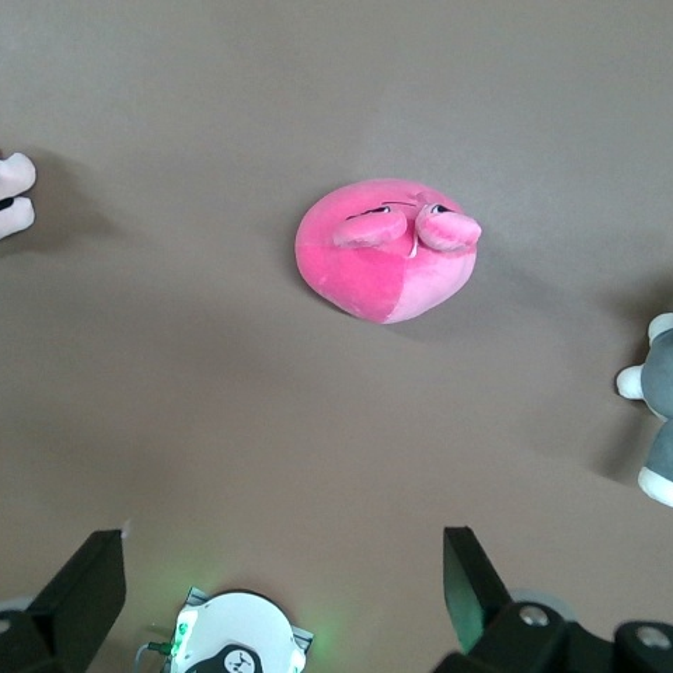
In the wrist camera image, pointing straight at the pink toy at (383, 246) requires the gripper to move up.
From the hand's current position, the pink toy at (383, 246) is to the right.
